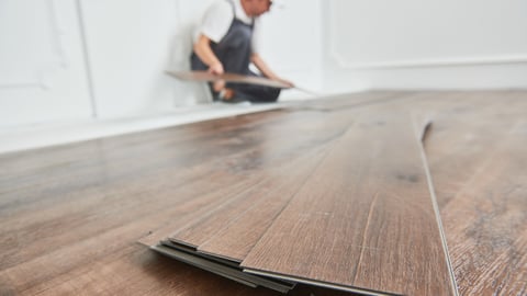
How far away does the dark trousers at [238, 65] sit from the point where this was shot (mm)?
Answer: 4048 mm
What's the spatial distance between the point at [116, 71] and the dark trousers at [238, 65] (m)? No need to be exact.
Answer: 1.01 m
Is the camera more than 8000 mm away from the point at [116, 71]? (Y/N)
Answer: N
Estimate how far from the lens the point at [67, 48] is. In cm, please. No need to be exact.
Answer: 324 cm
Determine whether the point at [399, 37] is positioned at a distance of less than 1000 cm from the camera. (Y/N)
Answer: Y
